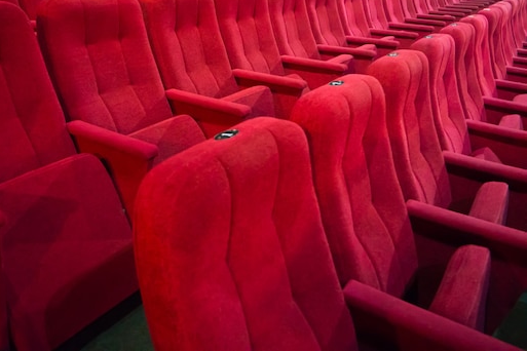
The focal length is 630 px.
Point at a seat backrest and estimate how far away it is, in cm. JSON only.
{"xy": [359, 183], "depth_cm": 174.2}
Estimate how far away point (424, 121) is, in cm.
224.5
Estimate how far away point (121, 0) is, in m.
2.541
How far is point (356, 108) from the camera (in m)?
1.643
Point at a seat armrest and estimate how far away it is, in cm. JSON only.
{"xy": [268, 81], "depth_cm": 306.9}
